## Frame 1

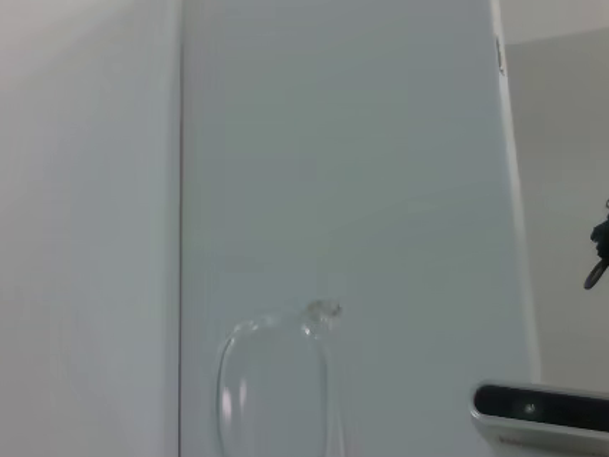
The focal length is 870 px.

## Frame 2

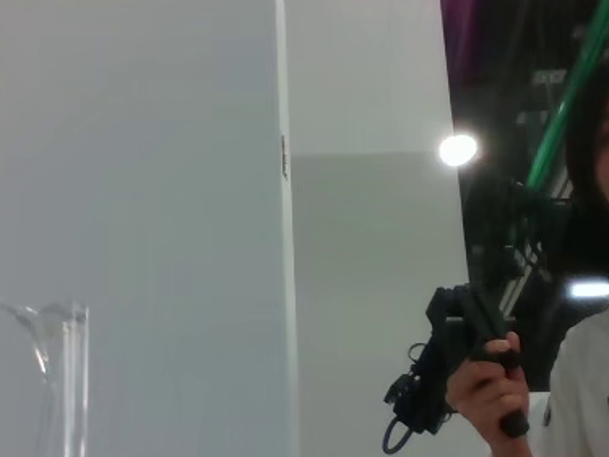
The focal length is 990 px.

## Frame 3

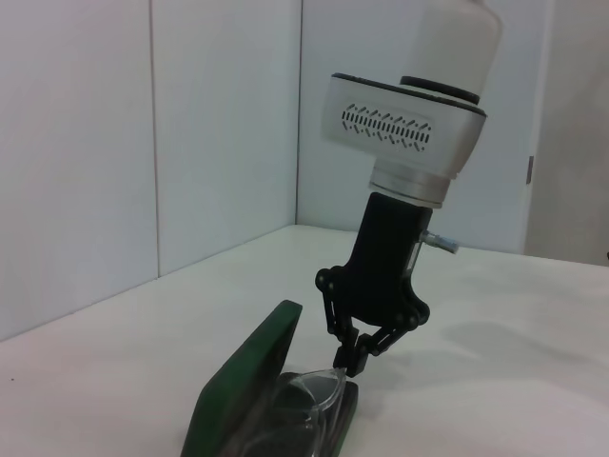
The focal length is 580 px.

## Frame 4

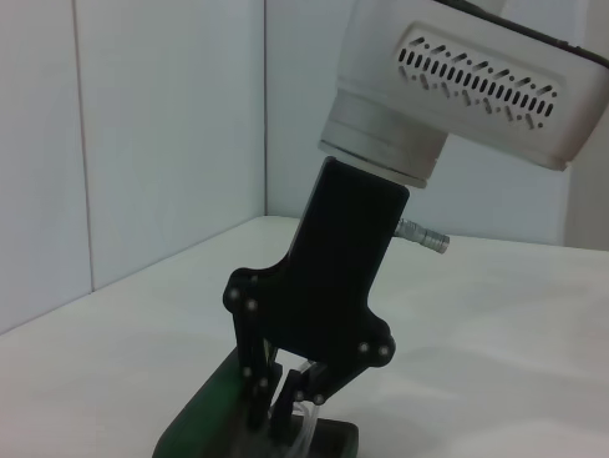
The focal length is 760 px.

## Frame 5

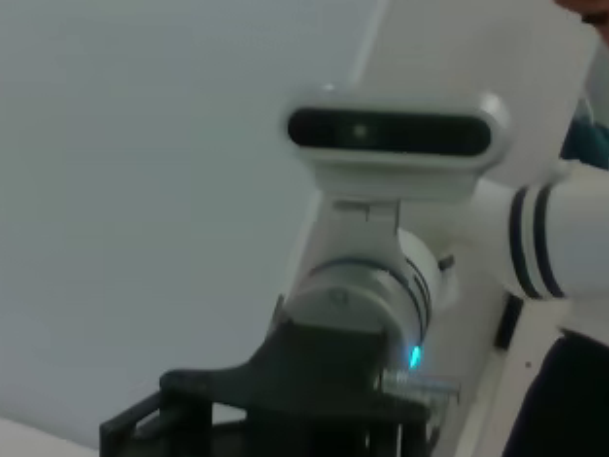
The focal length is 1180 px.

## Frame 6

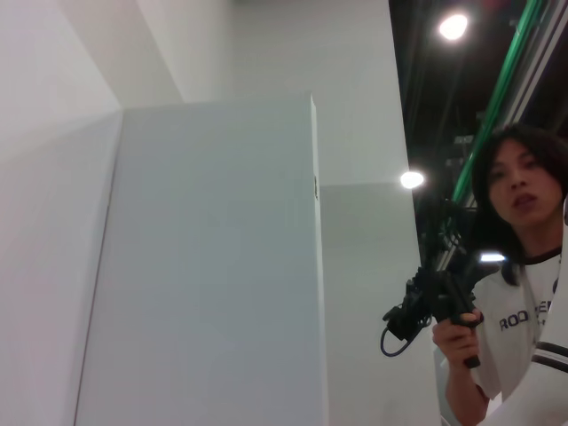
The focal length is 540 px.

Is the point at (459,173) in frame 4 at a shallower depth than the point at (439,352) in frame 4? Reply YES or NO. NO
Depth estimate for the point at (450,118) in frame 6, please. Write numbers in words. four hundred fifty centimetres
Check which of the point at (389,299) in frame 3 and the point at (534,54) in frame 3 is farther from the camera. the point at (534,54) in frame 3
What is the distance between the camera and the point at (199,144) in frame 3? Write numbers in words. seventy-six centimetres
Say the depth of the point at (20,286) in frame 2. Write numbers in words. eighty-six centimetres
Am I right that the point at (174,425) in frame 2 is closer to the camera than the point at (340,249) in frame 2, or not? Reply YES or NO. YES
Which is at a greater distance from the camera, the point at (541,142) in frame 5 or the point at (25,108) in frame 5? the point at (541,142) in frame 5
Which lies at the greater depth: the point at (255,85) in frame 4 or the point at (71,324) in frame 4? the point at (255,85) in frame 4
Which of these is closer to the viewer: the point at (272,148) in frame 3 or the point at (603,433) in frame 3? the point at (603,433) in frame 3
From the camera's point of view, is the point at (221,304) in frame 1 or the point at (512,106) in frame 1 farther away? the point at (512,106) in frame 1
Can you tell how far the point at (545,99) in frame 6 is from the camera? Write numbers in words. three hundred forty centimetres
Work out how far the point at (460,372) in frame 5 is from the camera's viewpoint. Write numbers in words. one hundred seventy-three centimetres
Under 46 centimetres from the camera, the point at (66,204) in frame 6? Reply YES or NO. NO
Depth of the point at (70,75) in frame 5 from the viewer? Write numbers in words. eighty-three centimetres
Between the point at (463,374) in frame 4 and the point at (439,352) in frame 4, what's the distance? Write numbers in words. four centimetres
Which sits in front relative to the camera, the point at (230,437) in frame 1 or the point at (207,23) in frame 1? the point at (230,437) in frame 1
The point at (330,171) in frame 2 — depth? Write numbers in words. two hundred centimetres
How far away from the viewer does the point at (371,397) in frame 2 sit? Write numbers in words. one hundred eighty-one centimetres
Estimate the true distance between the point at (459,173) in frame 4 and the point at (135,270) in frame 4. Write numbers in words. forty-two centimetres
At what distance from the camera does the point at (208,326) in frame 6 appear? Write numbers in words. eighty-four centimetres
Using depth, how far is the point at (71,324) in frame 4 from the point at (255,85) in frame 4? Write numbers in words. forty-four centimetres
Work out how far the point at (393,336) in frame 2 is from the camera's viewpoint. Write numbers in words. one hundred eighty-six centimetres
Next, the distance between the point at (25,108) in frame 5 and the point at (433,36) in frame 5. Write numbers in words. one hundred four centimetres
